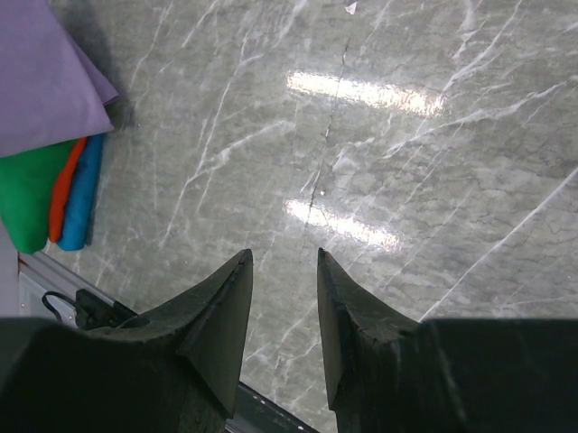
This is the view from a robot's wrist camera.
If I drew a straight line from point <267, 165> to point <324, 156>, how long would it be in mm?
64 mm
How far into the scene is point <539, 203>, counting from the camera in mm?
253 mm
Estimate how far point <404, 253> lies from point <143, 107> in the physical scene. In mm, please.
353 mm
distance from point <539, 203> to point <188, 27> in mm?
374 mm
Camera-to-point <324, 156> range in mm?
328 mm
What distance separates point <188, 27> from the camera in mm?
382 mm
